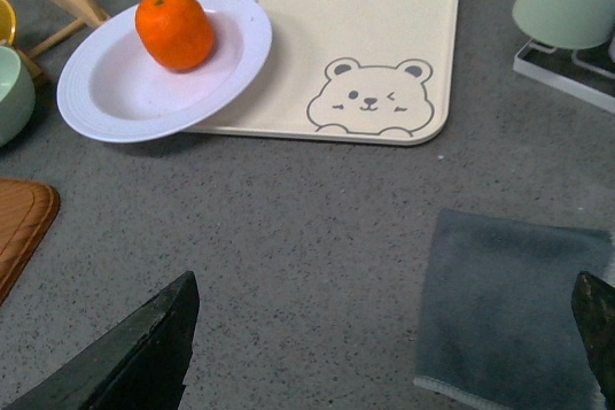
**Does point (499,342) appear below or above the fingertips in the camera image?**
Below.

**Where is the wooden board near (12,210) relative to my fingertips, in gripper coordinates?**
Left: 0.301 metres, then down: 0.157 metres, then forward: 0.262 metres.

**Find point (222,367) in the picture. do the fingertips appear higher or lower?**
Higher.

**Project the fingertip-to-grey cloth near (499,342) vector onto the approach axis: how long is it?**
Approx. 0.118 metres.

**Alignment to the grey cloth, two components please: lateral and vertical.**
Right: 0.092 metres, then down: 0.157 metres.

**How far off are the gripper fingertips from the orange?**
Approx. 0.416 metres.

